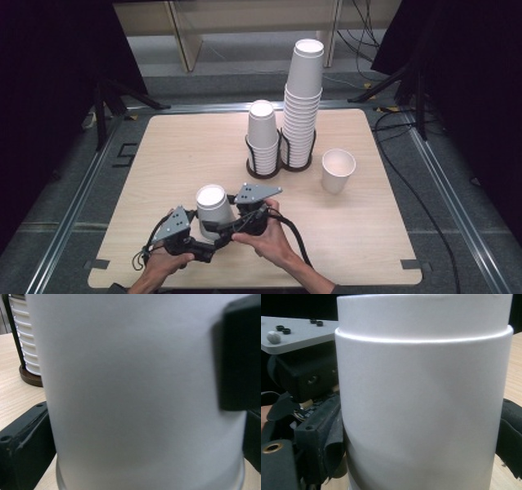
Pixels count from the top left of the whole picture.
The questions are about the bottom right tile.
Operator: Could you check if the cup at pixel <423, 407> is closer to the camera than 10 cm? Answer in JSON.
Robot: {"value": true}
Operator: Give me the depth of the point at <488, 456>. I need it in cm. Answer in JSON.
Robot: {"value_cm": 6.6}
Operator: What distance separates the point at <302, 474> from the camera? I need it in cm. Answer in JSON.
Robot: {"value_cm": 6.6}
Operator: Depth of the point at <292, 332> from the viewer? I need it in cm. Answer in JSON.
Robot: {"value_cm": 12.4}
